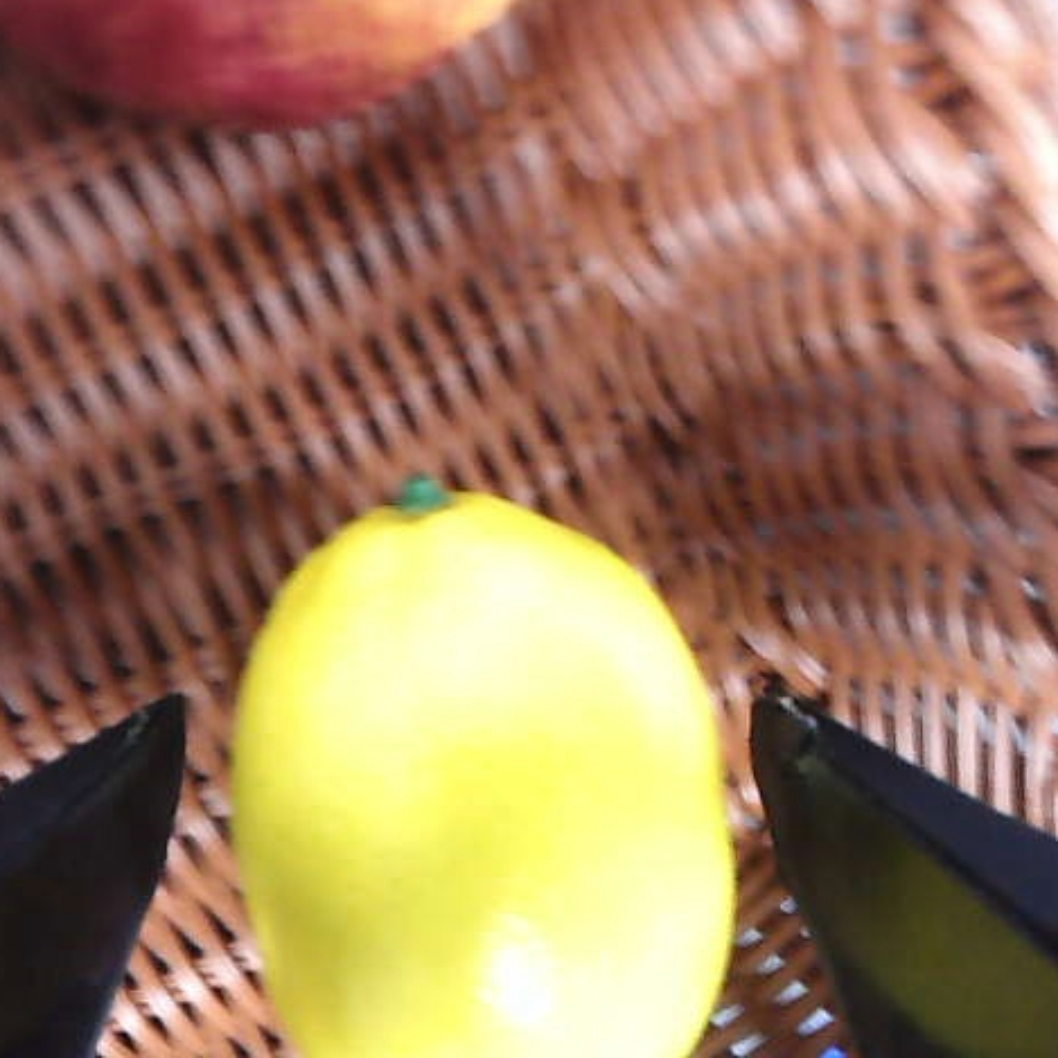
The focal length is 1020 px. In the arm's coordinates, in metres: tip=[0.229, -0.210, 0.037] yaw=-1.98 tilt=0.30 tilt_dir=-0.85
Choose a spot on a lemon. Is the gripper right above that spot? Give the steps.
Lemon: at (481, 808)
Going straight down, the gripper lands at: (472, 724)
Error right in the image ≈ -0.004 m
Error up in the image ≈ 0.001 m
Image right, in the arm's axes = (cos(yaw), sin(yaw)) = (cos(-1.98), sin(-1.98)) = (-0.398, -0.917)
Image up, in the arm's axes = (-sin(yaw), cos(yaw)) = (0.917, -0.398)
Move = error right × image right + error up × image up = -0.004 × (-0.398, -0.917) + 0.001 × (0.917, -0.398) = (0.003, 0.003) m
Goal = tip + move = (0.229, -0.210) + (0.003, 0.003) = (0.232, -0.207) m
Length of the move = √(0.003² + 0.003²) = 0.004 m
Lined up (within 0.02 m)? 0.004 < 0.02, so yes
